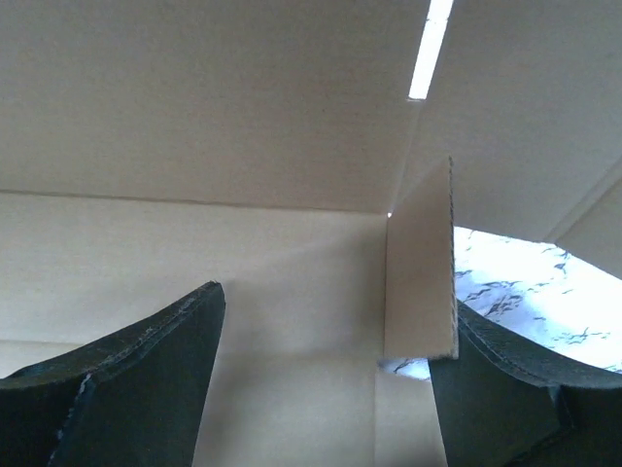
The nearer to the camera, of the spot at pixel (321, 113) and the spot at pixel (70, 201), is the spot at pixel (321, 113).
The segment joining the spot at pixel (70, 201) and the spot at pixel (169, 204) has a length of 0.042 metres.
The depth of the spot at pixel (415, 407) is 0.153 metres.
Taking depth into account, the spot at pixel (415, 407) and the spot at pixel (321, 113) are 0.110 metres apart.
